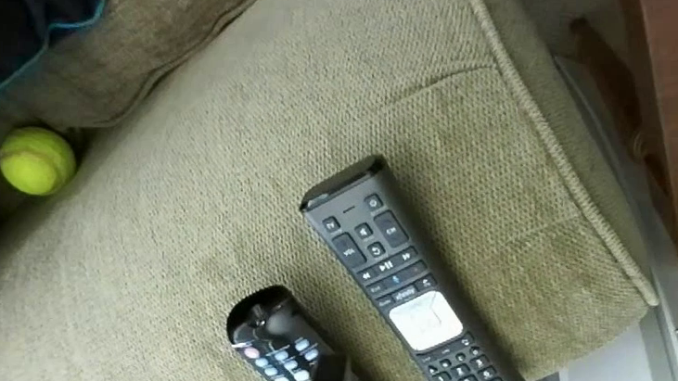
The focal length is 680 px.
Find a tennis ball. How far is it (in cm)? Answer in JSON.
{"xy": [37, 161], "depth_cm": 62.5}
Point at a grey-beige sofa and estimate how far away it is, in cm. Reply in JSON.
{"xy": [89, 349], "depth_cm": 47.5}
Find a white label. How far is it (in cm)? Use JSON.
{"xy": [428, 322], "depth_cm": 38.9}
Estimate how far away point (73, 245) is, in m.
0.500
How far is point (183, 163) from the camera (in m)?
0.458
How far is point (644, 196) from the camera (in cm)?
60.4
